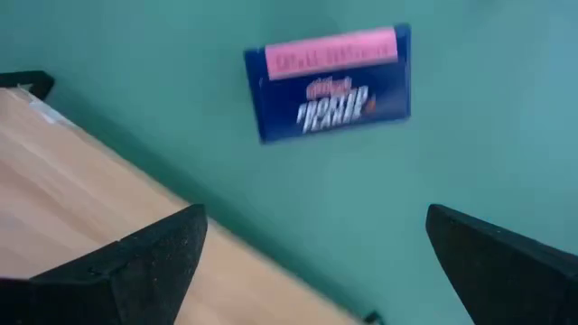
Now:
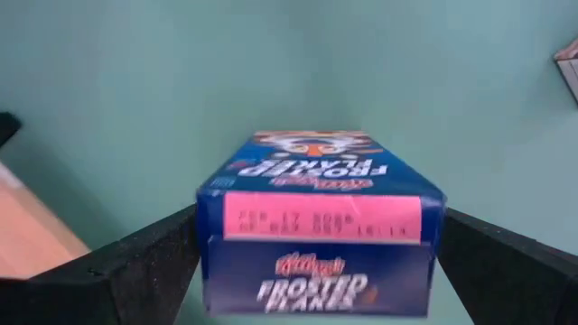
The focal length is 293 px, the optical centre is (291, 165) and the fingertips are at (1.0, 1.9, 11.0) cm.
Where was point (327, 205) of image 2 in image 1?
[333, 42]
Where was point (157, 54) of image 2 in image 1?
out of view
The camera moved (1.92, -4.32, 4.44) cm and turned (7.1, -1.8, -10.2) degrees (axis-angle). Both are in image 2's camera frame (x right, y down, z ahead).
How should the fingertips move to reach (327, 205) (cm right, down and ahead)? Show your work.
In image 1: (333, 42)
Lens distortion: small
With the camera's turn undone = (333, 42) rotated by (-7.1, 1.8, 10.2) degrees = (358, 92)
Disparity in y = 92 − 205 = -113 px
Pixels from centre = 92 − 165 = -73 px
Depth = (focal length × move down − pixels from centre × move ahead) ÷ disparity = (293 × (-4.32) − (-73) × 4.44) ÷ (-113) = (-1265.76 − (-324.12)) ÷ (-113) = -941.64 ÷ (-113) = 8.3 cm
Right of the camera = (x − centre x) × depth ÷ focal length = (327 − 291) × 8.3 ÷ 293 = 1.0 cm
Down from the camera = (y − centre y) × depth ÷ focal length = (205 − 165) × 8.3 ÷ 293 = 1.1 cm
Offset = (right, down, depth) − fingertips = (1.0, 1.1, 8.3) − (1.0, 1.9, 11.0) = (0.0, -0.8, -2.7) cm
If I closed now, would that point be between the fingertips? maybe
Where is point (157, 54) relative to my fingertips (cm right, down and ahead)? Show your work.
In image 1: out of view, so can't triangulate
Depth by eye ≈ 19.6 cm
Right of the camera = (x − centre x) × depth ÷ focal length = (157 − 291) × 19.6 ÷ 293 = -9.0 cm
Down from the camera = (y − centre y) × depth ÷ focal length = (54 − 165) × 19.6 ÷ 293 = -7.4 cm
Offset = (right, down, depth) − fingertips = (-9.0, -7.4, 19.6) − (1.0, 1.9, 11.0) = (-10.0, -9.3, 8.6) cm
If I closed now, would that point be between the fingertips? no
